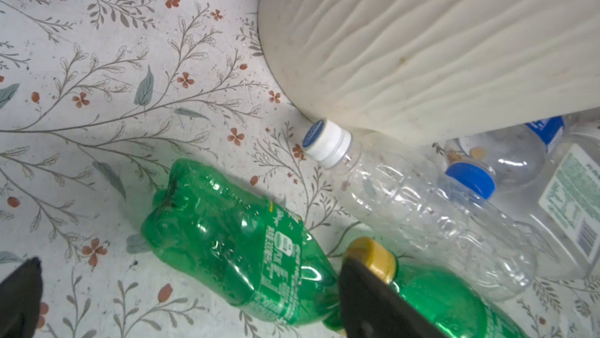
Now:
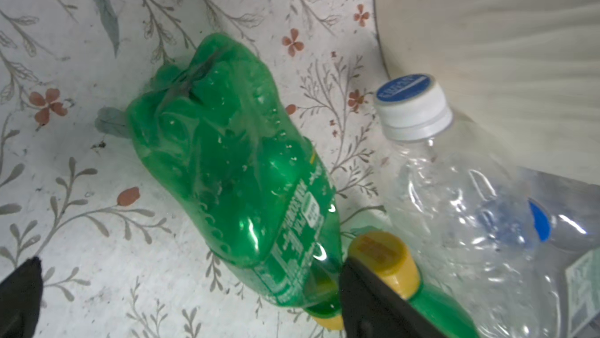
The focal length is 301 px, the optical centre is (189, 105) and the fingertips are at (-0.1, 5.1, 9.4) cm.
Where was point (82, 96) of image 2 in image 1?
[113, 235]
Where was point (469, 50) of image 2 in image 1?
[335, 93]
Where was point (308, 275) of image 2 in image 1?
[303, 292]
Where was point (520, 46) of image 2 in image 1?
[354, 82]
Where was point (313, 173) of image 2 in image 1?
[276, 217]
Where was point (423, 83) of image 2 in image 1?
[321, 125]
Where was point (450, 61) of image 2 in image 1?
[333, 103]
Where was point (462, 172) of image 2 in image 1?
[374, 170]
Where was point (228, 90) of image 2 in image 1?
[189, 192]
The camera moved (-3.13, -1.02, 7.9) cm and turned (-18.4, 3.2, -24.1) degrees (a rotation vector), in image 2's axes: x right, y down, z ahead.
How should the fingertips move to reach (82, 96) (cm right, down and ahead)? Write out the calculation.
Match in image 1: (113, 235)
Lens distortion: small
With the camera's turn undone = (113, 235) rotated by (18.4, -3.2, 24.1) degrees = (75, 92)
Shift in x = 75 - 82 = -7 px, too small to triangulate
Depth by eye: about 13.6 cm
Right of the camera = (x - centre x) * depth / focal length = (82 - 189) * 13.6 / 301 = -4.8 cm
Down from the camera = (y - centre y) * depth / focal length = (96 - 105) * 13.6 / 301 = -0.4 cm
From the fingertips = (right, down, depth) - fingertips = (-4.8, -0.4, 13.6) - (-0.1, 5.1, 9.4) = (-4.7, -5.5, 4.2) cm
Between the fingers? no
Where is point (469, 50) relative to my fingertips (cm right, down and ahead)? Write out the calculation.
Match in image 1: (335, 93)
Lens distortion: small
With the camera's turn undone = (335, 93) rotated by (18.4, -3.2, 24.1) degrees = (332, 56)
Shift in x = 332 - 469 = -137 px
Pixels from centre = 332 - 189 = 143 px
Depth = (focal length * move right - pixels from centre * move ahead) / shift = (301 * (-3.13) - 143 * 7.9) / (-137) = (-942.13 - 1129.7) / (-137) = -2071.83 / (-137) = 15.1 cm
Right of the camera: about 14.1 cm
Down from the camera: about -2.6 cm
From the fingertips = (right, down, depth) - fingertips = (14.1, -2.6, 15.1) - (-0.1, 5.1, 9.4) = (14.2, -7.7, 5.7) cm
Between the fingers? no
